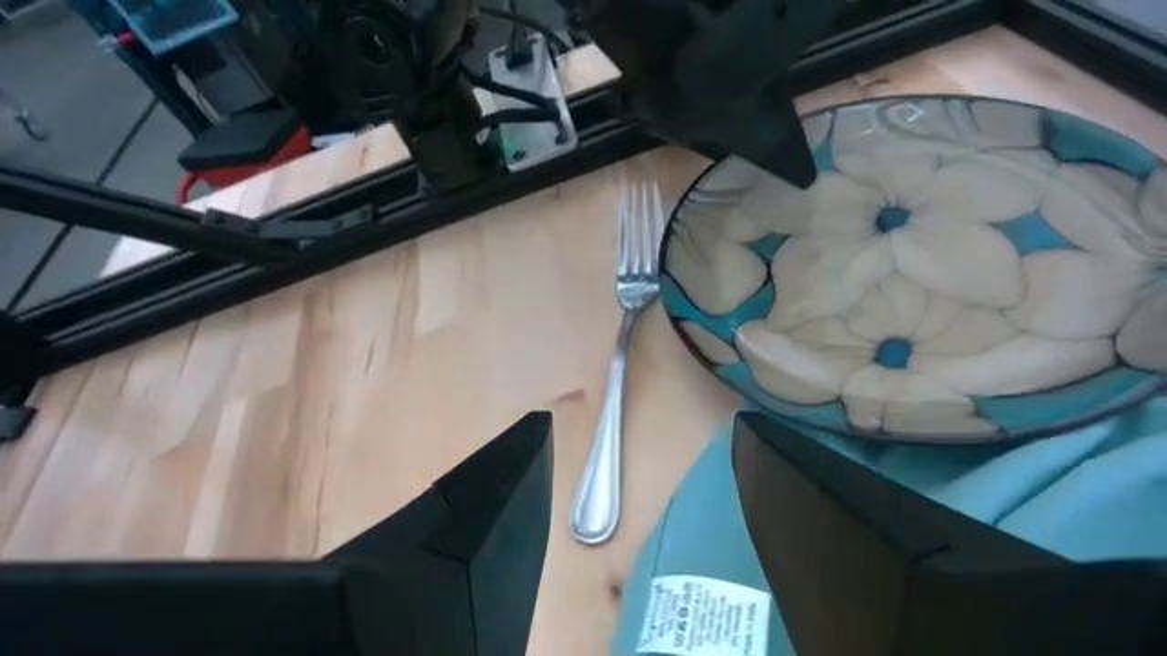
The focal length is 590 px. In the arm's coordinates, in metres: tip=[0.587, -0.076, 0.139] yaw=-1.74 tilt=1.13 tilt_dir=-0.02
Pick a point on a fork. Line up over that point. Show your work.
Fork: at (613, 405)
Going straight down, the gripper lands at: (719, 612)
Error right in the image: about -0.037 m
Error up in the image: about 0.102 m
Image right, in the arm's axes = (cos(yaw), sin(yaw)) = (cos(-1.74), sin(-1.74)) = (-0.168, -0.986)
Image up, in the arm's axes = (-sin(yaw), cos(yaw)) = (0.986, -0.168)
Move = error right * image right + error up * image up = -0.037 * (-0.168, -0.986) + 0.102 * (0.986, -0.168) = (0.107, 0.019) m
Target = tip + move = (0.587, -0.076) + (0.107, 0.019) = (0.694, -0.057) m
Length of the move = sqrt(0.107^2 + 0.019^2) = 0.109 m
Lined up already (within 0.02 m)? 0.109 >= 0.02, so no
